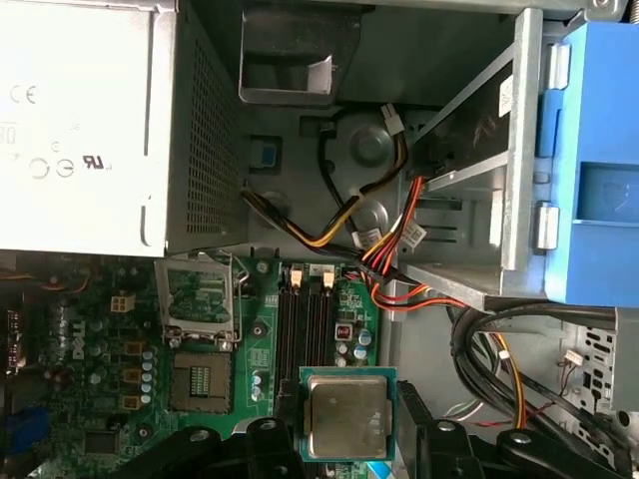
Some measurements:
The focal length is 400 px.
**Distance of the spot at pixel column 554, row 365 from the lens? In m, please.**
Looks like 0.290 m.

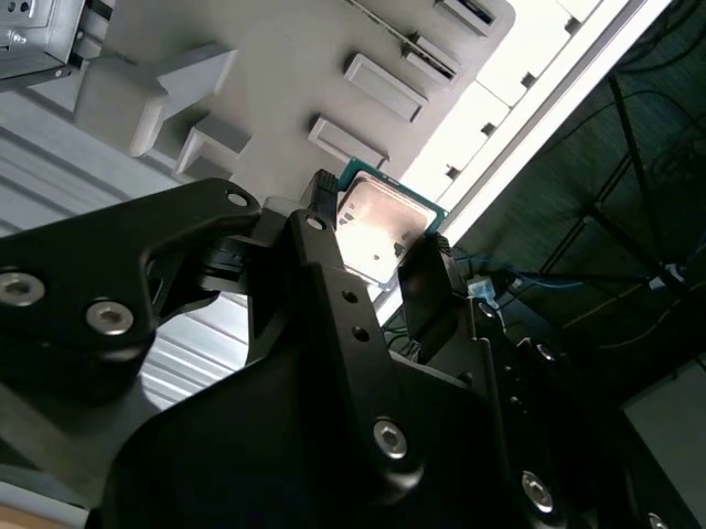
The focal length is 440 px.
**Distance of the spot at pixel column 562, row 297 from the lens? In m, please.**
Looks like 1.373 m.

